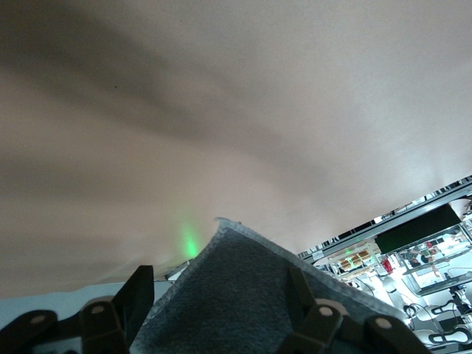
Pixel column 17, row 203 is 0mm above the table.
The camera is 233mm above the table.
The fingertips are 211mm off the table.
